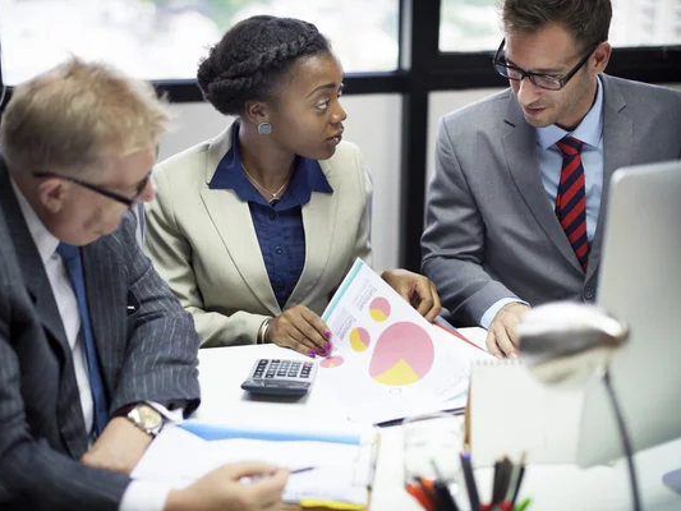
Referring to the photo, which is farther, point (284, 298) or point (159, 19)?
point (159, 19)

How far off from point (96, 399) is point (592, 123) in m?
1.38

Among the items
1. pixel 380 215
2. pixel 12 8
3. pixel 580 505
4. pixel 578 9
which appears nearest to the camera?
pixel 580 505

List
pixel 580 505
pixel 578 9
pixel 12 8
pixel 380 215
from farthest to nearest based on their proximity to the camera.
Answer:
1. pixel 380 215
2. pixel 12 8
3. pixel 578 9
4. pixel 580 505

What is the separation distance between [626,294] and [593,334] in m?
0.20

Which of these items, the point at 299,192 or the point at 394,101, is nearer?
the point at 299,192

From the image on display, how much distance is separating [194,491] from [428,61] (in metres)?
2.52

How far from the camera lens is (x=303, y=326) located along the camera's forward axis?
1.62 m

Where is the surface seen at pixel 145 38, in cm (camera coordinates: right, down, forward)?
(-76, -84, 311)

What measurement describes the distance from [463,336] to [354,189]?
0.58m

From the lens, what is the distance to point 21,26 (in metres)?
2.92

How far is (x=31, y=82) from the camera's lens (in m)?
1.19

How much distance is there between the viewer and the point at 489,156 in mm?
2071

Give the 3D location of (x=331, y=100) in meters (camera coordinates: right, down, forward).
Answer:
(-0.02, -0.39, 1.99)

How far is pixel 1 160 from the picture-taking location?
1231mm

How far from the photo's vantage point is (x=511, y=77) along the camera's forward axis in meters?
1.96

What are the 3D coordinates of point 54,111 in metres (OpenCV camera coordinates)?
(-0.41, -0.21, 1.15)

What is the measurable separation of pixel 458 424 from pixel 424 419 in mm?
57

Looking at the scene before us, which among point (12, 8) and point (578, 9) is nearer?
point (578, 9)

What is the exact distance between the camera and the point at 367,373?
1.48 metres

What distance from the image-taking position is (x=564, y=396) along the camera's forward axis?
1.18m

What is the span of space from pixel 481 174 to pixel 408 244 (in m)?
1.37

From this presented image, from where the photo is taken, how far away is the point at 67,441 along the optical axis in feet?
4.23
